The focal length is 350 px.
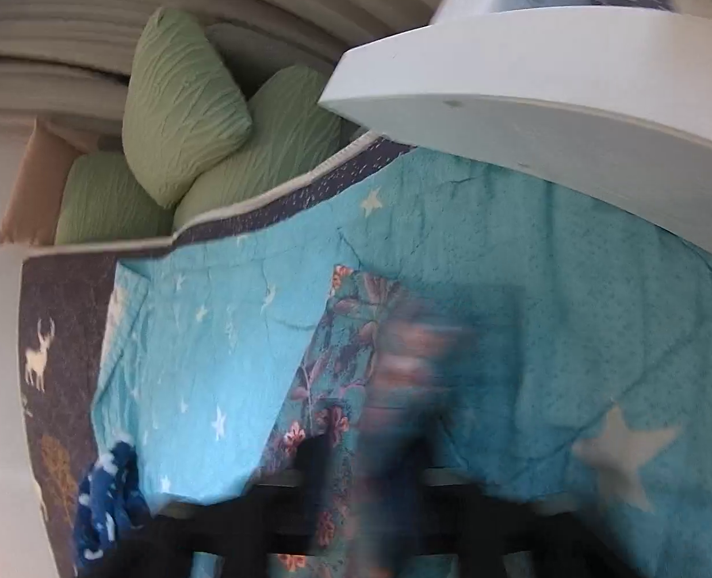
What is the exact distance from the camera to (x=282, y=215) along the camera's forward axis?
0.285 meters

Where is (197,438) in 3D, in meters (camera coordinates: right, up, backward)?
(-0.138, -0.127, -0.265)

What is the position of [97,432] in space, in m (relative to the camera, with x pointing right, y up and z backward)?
(-0.636, -0.334, -0.642)

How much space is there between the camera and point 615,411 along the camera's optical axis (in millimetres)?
60

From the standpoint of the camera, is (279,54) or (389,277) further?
(279,54)

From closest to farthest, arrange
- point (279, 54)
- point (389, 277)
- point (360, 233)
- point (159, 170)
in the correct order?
point (389, 277)
point (360, 233)
point (279, 54)
point (159, 170)

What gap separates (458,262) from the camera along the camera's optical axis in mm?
110

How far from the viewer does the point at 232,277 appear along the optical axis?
12.72 inches

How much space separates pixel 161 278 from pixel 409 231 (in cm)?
54.6

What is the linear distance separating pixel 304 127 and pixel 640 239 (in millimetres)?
532

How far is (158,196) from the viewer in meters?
0.748

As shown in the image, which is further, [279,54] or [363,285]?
[279,54]

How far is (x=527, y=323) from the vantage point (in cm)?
8.6

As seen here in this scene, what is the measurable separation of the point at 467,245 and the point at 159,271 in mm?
657

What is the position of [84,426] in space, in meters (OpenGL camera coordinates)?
(-0.742, -0.353, -0.700)

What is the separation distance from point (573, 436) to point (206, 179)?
0.628 m

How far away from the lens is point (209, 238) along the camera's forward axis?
0.428 metres

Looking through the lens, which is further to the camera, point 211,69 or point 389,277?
point 211,69

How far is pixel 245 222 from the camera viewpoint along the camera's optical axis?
1.189 feet

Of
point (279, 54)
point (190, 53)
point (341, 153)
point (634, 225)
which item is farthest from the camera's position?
point (279, 54)

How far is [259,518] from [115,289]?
31.35 inches

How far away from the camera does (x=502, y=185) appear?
0.101 metres

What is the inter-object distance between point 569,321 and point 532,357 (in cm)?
1.4
